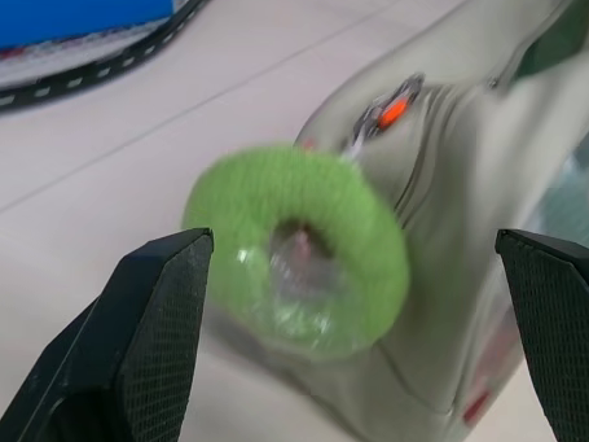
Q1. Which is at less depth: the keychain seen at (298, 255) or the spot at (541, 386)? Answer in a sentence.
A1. Checking the keychain seen at (298, 255) against the spot at (541, 386), the one with less depth is the spot at (541, 386).

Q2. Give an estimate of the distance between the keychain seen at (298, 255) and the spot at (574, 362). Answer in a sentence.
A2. The spot at (574, 362) lies at a distance from the keychain seen at (298, 255) of about 3.5 in.

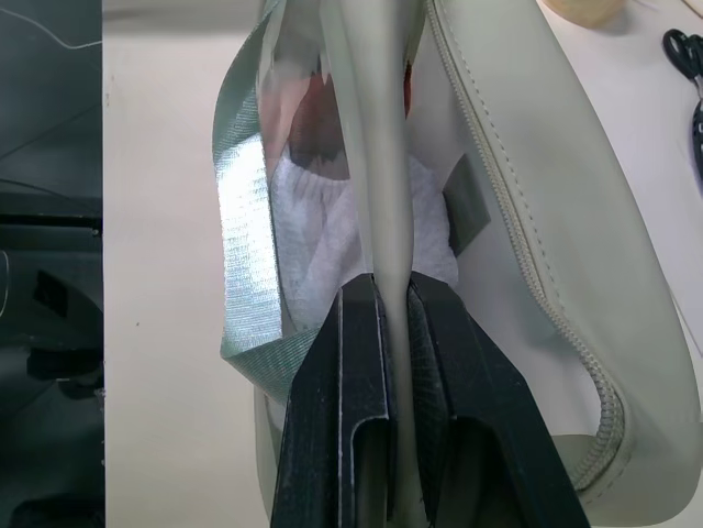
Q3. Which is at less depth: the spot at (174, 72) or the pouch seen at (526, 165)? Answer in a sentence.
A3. Checking the spot at (174, 72) against the pouch seen at (526, 165), the one with less depth is the pouch seen at (526, 165).

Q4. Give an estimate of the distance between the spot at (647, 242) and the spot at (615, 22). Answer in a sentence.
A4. The spot at (615, 22) lies at a distance from the spot at (647, 242) of about 19.4 in.

